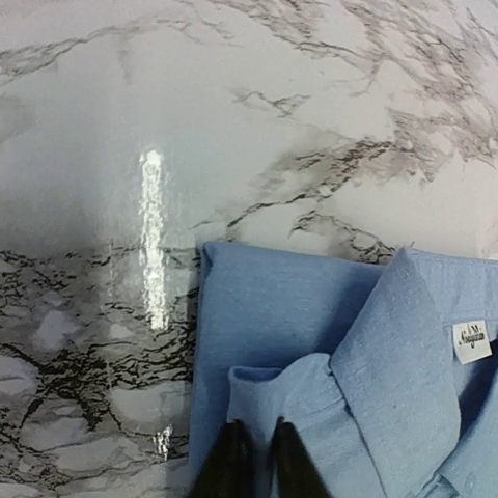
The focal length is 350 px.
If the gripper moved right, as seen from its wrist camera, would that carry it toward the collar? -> yes
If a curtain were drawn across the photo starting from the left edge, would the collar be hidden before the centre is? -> no
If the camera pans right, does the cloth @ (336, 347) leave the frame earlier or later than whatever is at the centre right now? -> later
